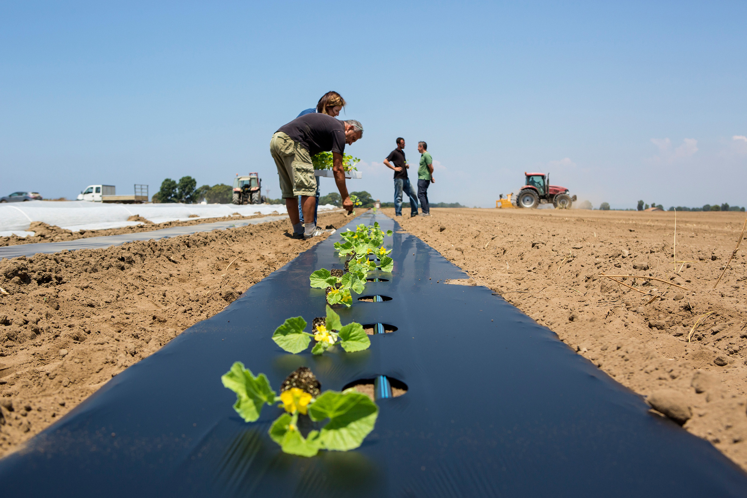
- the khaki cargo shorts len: 2.0 ft
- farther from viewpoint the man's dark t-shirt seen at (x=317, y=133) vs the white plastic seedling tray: the white plastic seedling tray
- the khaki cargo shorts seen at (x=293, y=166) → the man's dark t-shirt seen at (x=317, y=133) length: 1.2 ft
